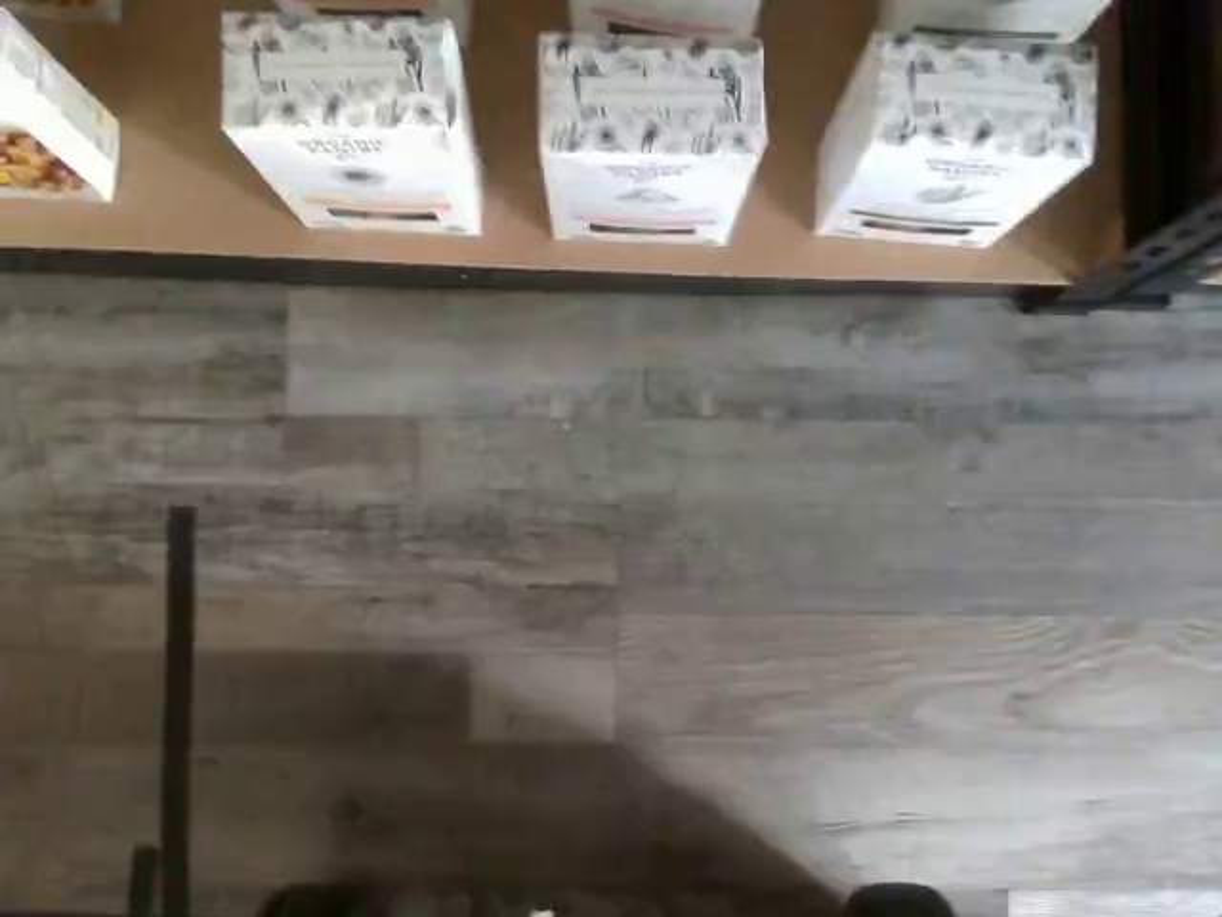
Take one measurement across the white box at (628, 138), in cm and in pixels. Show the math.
True size ≈ 12.0 cm
Endpoints: (541, 137), (766, 142)
Size in the image = √((766 − 541)² + (142 − 137)²) = 225 px
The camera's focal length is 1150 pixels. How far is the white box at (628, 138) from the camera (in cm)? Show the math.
Depth = focal length × true size ÷ size in the image = 1150 × 12.0 ÷ 225 = 61.3 cm
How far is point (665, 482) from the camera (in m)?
0.85
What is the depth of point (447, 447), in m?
0.85
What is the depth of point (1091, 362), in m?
0.87
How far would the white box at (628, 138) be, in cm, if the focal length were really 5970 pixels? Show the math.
Depth = focal length × true size ÷ size in the image = 5970 × 12.0 ÷ 225 = 318.4 cm
